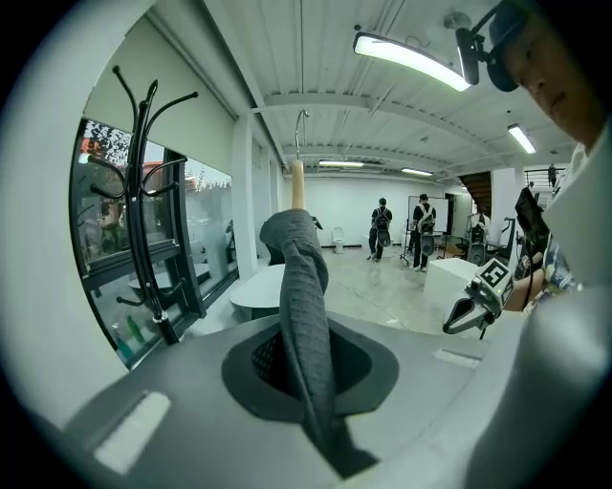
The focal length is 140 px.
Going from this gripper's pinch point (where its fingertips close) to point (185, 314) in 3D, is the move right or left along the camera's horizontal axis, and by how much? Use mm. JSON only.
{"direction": "left", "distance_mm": 1053}

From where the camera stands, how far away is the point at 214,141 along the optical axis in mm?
1081

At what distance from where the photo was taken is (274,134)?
7.043 ft

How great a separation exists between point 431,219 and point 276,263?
3215 millimetres

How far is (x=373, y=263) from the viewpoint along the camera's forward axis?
3435 mm

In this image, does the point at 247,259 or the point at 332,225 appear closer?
the point at 247,259

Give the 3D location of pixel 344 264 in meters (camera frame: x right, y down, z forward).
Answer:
(0.954, 0.517, 3.464)

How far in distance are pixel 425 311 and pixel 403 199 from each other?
438.9 cm

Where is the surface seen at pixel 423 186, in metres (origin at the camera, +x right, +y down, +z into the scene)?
(4.433, -2.148, 4.370)

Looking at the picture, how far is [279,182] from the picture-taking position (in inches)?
142.42

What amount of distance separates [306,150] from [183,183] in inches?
117.62

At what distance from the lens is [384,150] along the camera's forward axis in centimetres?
303.6

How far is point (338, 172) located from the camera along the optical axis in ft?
13.816

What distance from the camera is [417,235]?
2.655m

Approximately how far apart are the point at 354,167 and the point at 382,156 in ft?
3.451

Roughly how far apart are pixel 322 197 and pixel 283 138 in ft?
7.425

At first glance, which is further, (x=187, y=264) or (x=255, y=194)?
(x=255, y=194)

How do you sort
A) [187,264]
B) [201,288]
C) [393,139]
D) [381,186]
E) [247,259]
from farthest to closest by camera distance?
[381,186]
[393,139]
[247,259]
[201,288]
[187,264]

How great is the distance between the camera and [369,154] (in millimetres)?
3060

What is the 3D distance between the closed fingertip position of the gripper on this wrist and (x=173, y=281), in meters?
1.320

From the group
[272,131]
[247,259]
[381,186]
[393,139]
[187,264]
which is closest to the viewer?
[187,264]

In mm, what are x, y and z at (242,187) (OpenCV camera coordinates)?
(-748, -656, 1554)

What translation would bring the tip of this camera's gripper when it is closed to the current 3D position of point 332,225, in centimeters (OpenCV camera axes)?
(86.5, -63.2, 461.0)

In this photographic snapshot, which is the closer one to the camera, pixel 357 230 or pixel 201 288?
pixel 201 288

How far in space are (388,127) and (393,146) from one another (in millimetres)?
953

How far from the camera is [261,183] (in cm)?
251.0

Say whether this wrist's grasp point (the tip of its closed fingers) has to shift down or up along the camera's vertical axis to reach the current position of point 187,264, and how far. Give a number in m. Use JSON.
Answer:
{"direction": "down", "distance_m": 0.105}
